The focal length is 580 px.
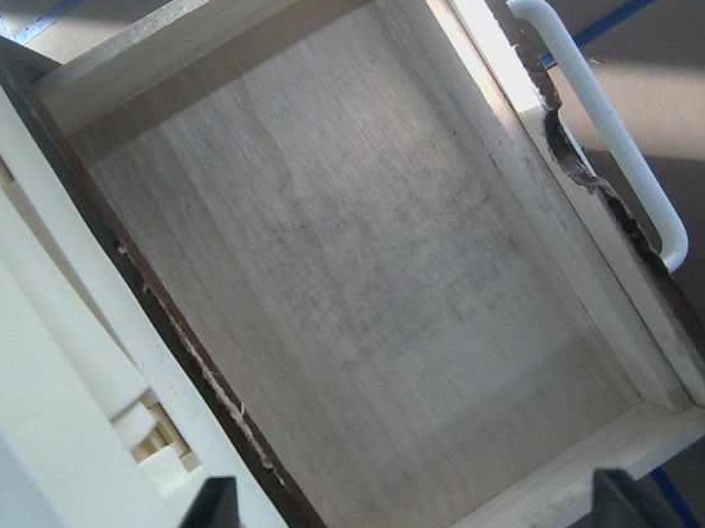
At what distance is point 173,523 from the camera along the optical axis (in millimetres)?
182

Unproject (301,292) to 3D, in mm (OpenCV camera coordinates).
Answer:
(-28, 16, 325)

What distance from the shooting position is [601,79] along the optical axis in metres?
0.41

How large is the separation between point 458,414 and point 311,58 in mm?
216

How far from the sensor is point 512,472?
0.33m

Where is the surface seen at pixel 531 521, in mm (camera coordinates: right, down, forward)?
(89, 128, 285)

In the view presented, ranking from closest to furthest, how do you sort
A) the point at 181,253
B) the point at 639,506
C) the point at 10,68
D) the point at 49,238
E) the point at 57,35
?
1. the point at 639,506
2. the point at 49,238
3. the point at 10,68
4. the point at 181,253
5. the point at 57,35

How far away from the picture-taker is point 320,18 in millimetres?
327

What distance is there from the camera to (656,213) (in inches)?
11.77

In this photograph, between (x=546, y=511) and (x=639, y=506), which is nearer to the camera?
(x=639, y=506)

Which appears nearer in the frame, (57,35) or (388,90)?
(388,90)

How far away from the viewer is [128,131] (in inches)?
12.76

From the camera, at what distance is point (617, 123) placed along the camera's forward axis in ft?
0.97

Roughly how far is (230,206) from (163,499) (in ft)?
0.58

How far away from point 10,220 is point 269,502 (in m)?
0.14

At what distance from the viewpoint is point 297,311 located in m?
0.33

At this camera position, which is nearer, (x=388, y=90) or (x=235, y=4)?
(x=235, y=4)

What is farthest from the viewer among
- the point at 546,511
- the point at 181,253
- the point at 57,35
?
the point at 57,35

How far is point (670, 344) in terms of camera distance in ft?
0.93

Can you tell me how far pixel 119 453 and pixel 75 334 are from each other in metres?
0.04

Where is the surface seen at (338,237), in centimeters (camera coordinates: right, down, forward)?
(-0.8, -1.5, 32.6)

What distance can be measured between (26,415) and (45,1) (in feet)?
1.36

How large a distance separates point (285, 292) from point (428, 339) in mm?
84
